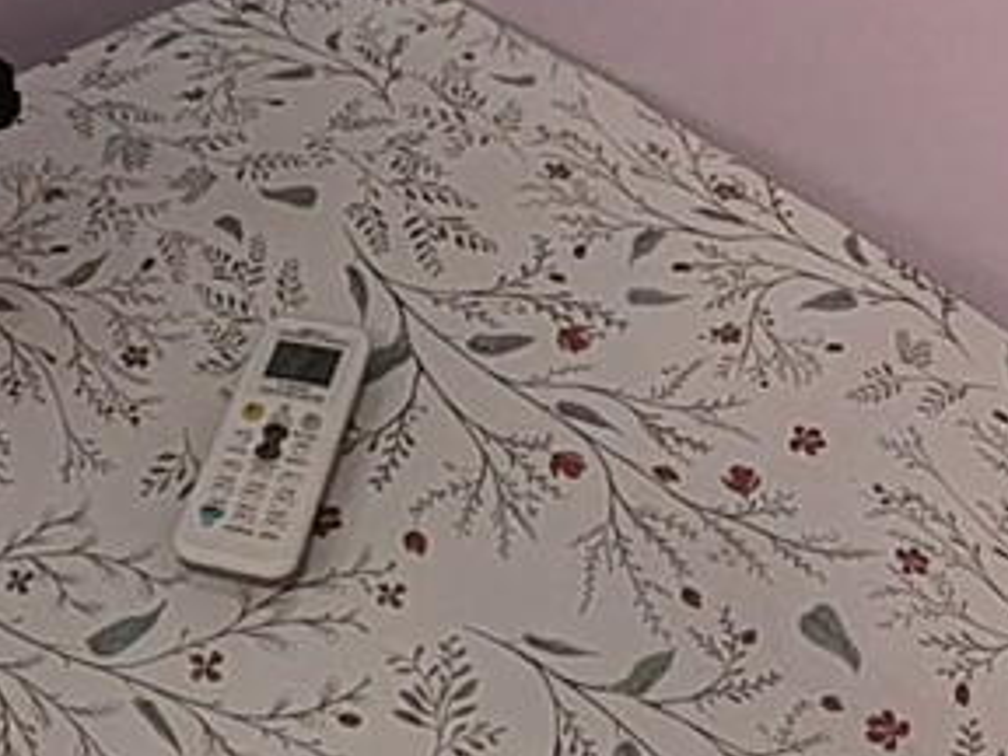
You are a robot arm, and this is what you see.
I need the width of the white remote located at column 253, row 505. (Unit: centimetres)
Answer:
approximately 4.8 centimetres
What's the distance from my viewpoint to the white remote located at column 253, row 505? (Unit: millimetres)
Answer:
approximately 448 millimetres
